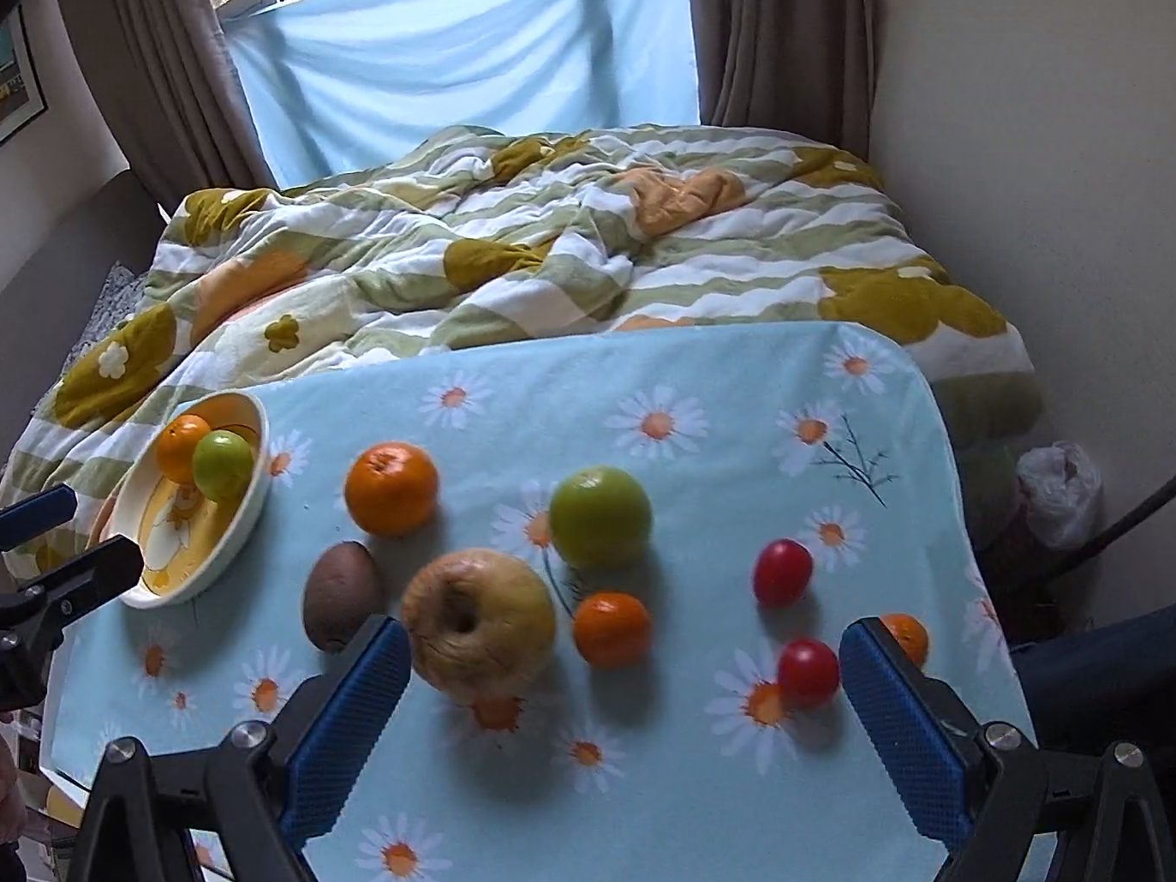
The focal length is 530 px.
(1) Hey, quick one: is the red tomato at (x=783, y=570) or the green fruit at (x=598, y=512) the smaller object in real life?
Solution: red tomato
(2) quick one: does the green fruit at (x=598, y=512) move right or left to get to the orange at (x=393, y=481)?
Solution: left
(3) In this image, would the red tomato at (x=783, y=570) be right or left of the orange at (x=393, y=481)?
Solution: right
